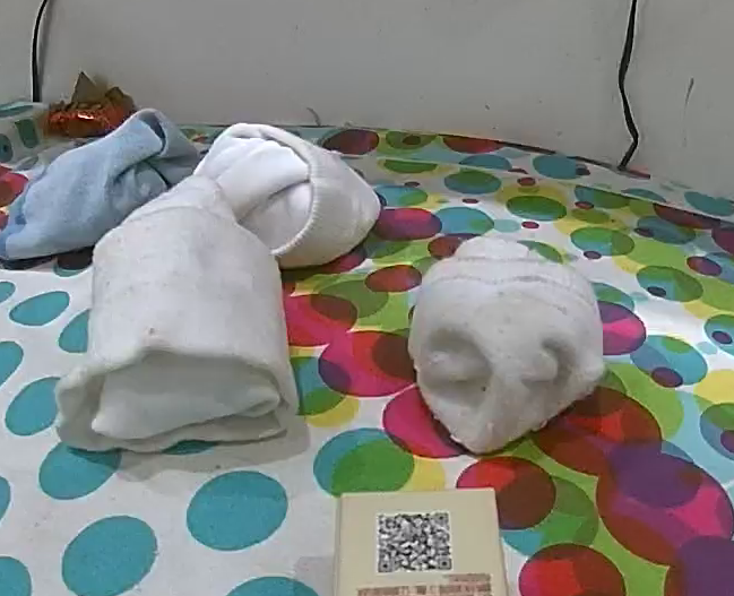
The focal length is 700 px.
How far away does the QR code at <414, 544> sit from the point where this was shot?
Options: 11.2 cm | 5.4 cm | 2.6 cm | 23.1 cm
11.2 cm
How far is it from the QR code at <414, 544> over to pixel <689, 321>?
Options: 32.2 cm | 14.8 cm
14.8 cm
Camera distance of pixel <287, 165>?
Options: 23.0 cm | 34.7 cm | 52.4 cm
23.0 cm
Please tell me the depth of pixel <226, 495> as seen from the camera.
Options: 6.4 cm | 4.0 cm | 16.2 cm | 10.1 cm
16.2 cm
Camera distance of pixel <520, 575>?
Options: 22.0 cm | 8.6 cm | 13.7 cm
13.7 cm
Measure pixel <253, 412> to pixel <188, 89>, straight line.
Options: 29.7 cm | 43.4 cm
29.7 cm
